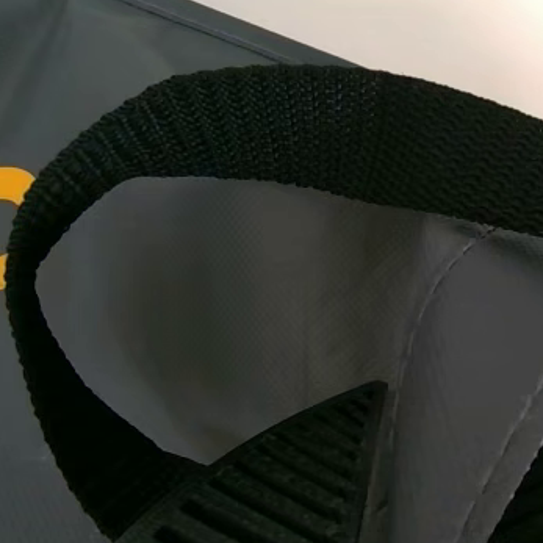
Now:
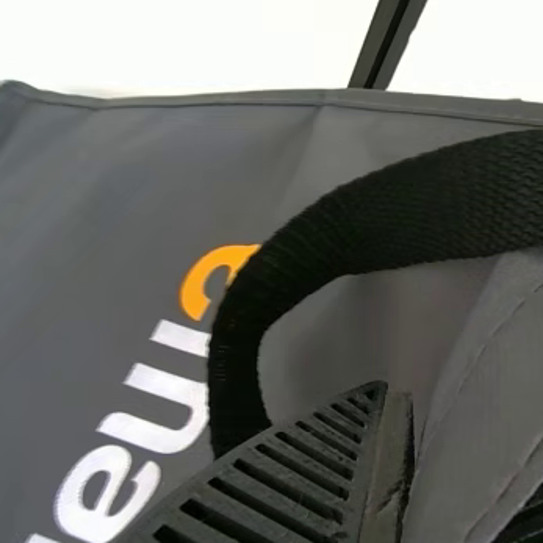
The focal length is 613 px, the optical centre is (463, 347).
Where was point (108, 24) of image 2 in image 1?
out of view
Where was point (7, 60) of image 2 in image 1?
out of view
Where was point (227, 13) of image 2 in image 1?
out of view
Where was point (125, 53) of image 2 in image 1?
out of view
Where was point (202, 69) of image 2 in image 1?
out of view
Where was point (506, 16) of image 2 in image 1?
out of view
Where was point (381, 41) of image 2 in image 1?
out of view
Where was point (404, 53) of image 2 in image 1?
out of view
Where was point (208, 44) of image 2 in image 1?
out of view
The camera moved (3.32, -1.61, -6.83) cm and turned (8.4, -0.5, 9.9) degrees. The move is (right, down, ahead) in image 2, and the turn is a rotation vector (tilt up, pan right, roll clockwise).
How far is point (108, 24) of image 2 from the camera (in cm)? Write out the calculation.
Match in image 1: out of view, so can't triangulate
Depth by eye ≈ 35.3 cm
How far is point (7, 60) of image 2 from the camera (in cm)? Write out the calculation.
Match in image 1: out of view, so can't triangulate
Depth by eye ≈ 34.5 cm
